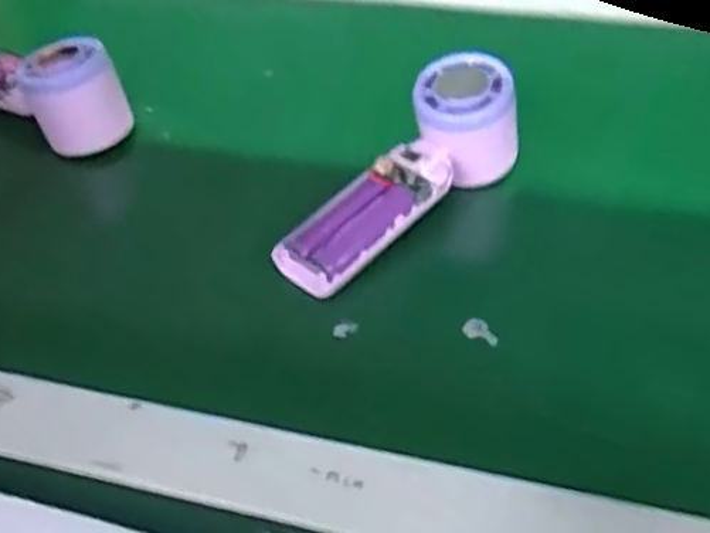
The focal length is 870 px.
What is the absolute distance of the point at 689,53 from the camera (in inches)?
24.95

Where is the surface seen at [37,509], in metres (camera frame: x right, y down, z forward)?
(-0.129, 0.099, 0.358)

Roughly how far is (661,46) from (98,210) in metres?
0.421

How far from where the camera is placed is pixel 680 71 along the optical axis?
638 millimetres

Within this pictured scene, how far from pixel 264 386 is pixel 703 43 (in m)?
0.405

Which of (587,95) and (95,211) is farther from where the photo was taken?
(587,95)

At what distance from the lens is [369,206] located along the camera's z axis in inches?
18.11

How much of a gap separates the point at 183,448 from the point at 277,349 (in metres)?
0.165

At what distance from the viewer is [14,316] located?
0.530 m

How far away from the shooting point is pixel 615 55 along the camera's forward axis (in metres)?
0.648

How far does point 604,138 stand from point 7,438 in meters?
0.469

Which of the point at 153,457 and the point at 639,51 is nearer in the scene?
the point at 153,457

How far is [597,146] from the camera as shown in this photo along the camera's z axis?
66.2 centimetres

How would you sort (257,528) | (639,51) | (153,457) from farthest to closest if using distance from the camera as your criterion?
(639,51) > (153,457) > (257,528)

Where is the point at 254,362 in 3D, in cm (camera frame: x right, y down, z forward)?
(-6.3, 6.0, 54.9)

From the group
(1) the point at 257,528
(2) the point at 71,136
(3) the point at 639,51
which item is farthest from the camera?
(3) the point at 639,51

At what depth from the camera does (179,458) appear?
38.5 centimetres

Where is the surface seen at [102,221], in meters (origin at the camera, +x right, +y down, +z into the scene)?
(-0.165, -0.029, 0.575)

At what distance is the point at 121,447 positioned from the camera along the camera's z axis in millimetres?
395

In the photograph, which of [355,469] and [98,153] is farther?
[98,153]

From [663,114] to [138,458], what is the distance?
1.520ft

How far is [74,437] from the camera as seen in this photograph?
1.306 feet

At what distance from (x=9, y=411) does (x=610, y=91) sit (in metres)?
0.476
